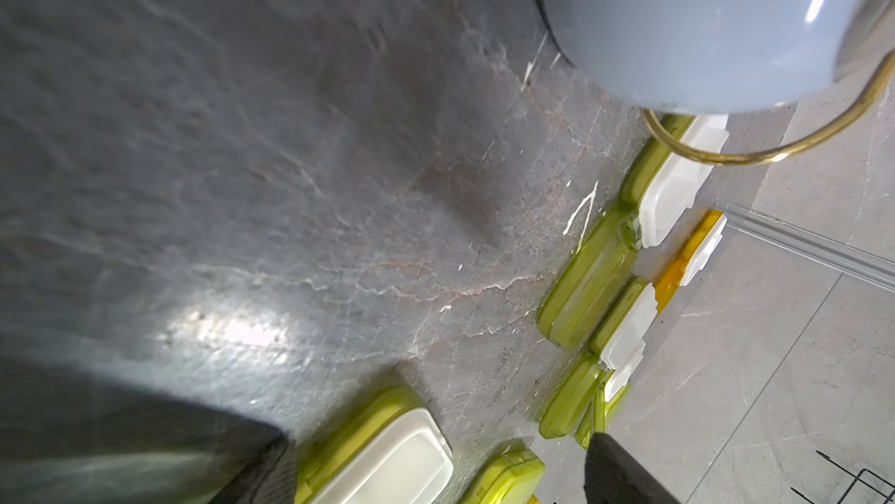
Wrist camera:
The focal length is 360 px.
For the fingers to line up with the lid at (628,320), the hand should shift 14.3cm right.
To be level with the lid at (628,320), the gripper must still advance 15.6cm.
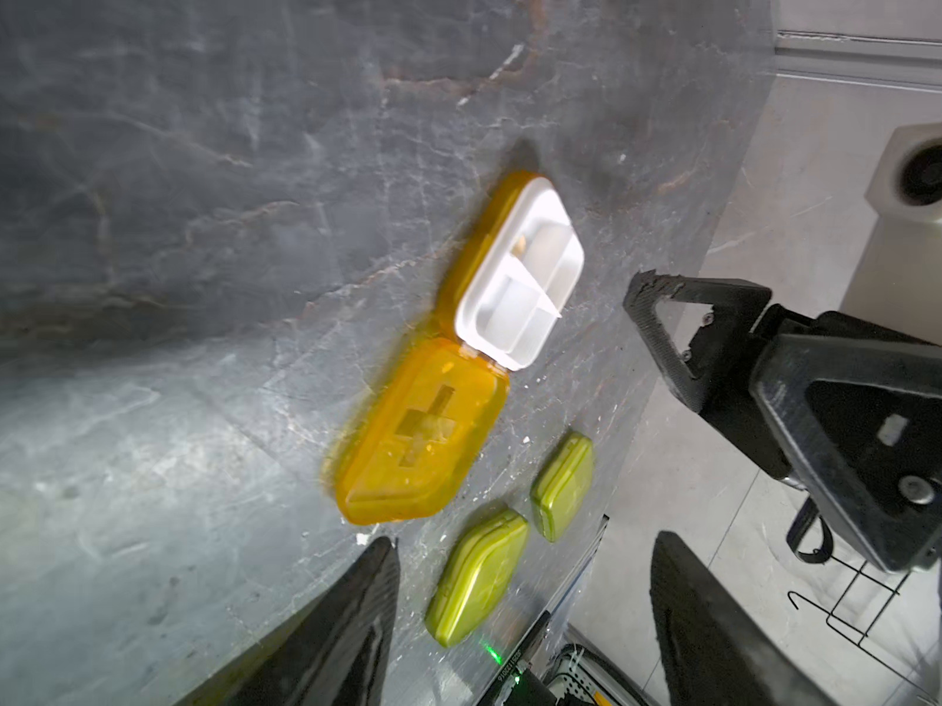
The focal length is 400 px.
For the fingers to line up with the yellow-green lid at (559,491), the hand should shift 2.7cm right.
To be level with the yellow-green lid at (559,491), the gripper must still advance 16.6cm.
